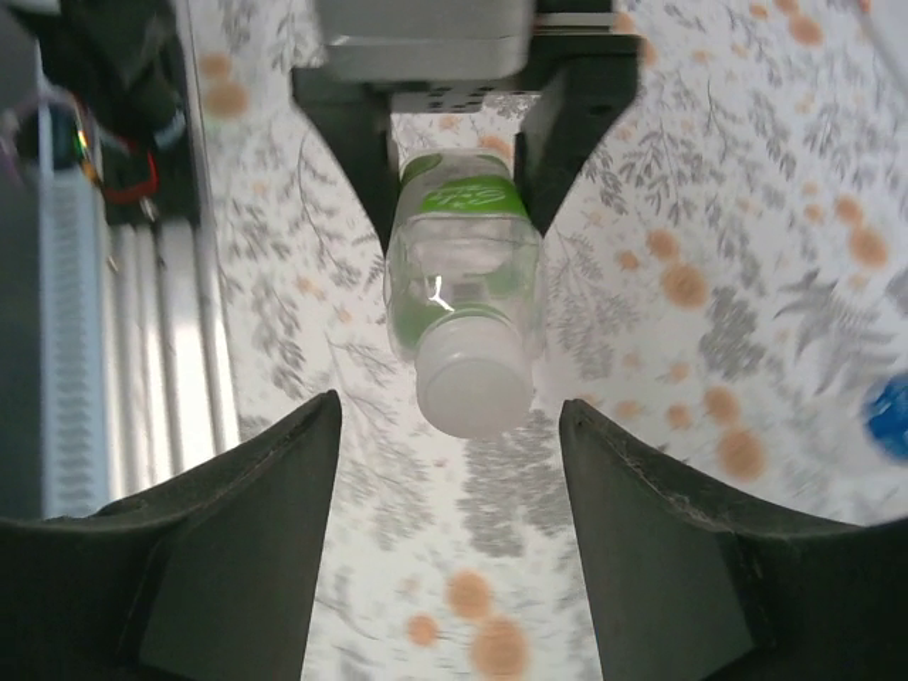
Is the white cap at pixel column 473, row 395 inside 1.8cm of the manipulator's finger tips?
Yes
